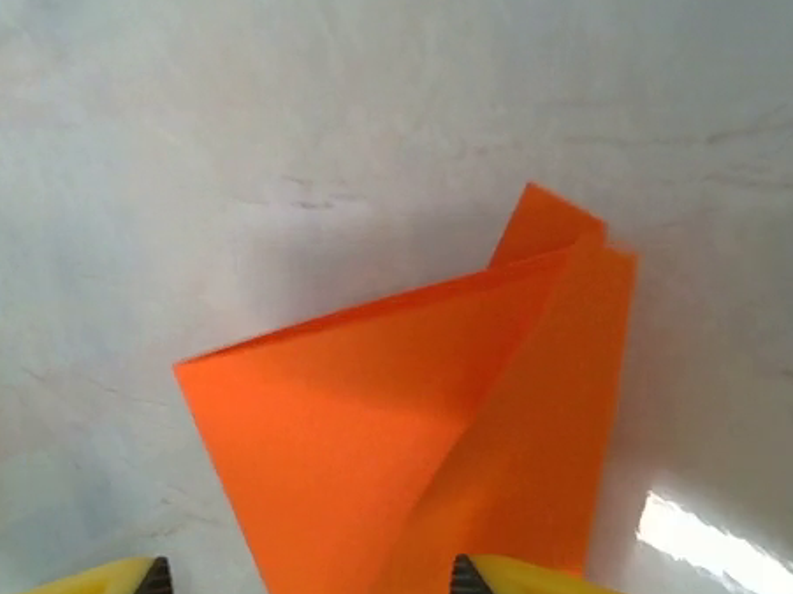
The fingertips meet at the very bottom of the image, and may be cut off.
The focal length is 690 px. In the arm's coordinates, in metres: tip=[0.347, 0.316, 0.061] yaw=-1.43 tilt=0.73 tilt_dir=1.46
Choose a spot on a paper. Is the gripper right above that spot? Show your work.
Paper: pixel (414, 434)
Spot straight below the gripper: (430, 500)
Gap right in the picture ≈ -0.007 m
Gap up in the picture ≈ 0.009 m
Picture right, in the arm's axes = (cos(yaw), sin(yaw)) = (cos(-1.43), sin(-1.43)) = (0.140, -0.990)
Picture up, in the arm's axes = (-sin(yaw), cos(yaw)) = (0.990, 0.140)
Move = gap right × picture right + gap up × picture up = -0.007 × (0.140, -0.990) + 0.009 × (0.990, 0.140) = (0.008, 0.008) m
New position = tip + move = (0.347, 0.316) + (0.008, 0.008) = (0.355, 0.324) m
Length of the move = √(0.008² + 0.008²) = 0.011 m
Lined up (within 0.02 m)? 0.011 < 0.02, so yes
